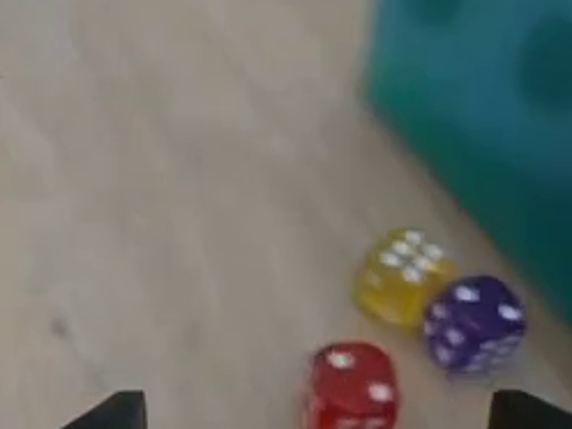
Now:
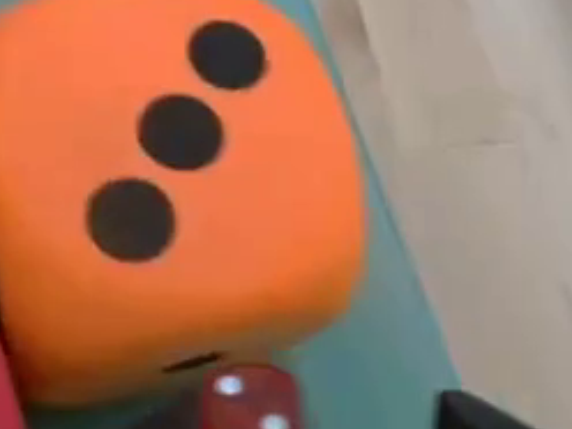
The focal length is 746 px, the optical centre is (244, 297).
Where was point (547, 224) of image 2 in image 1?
out of view
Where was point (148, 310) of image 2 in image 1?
out of view
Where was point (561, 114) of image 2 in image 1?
out of view
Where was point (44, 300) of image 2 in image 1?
out of view
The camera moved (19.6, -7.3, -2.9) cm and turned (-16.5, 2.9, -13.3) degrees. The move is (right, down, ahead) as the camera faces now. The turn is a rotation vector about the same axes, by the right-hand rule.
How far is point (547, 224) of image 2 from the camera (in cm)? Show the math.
Same point in image 1: out of view, so can't triangulate
Depth ≈ 26.9 cm
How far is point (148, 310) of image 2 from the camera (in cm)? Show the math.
Same point in image 1: out of view, so can't triangulate
Depth ≈ 13.5 cm
